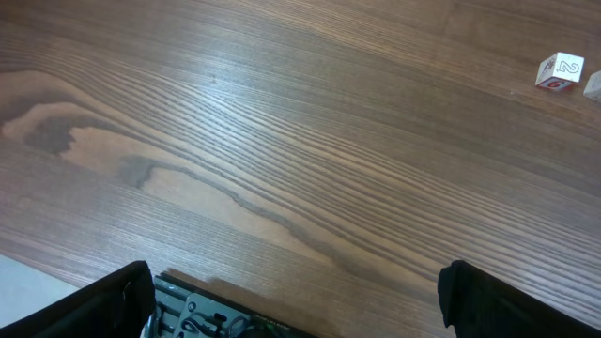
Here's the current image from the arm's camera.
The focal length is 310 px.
- how much to nudge the hand left or right for the stray cube at (560, 69)
I need it in millimeters.
- right 295 millimetres
- Determine the vertical component, in the gripper camera image, of the stray cube at (560, 69)'s offset from the gripper's pointing line. I need it in millimeters.
- up 23 millimetres
- camera to the stray cube at (560, 69) distance pls
I need it in millimeters.
- 345 millimetres
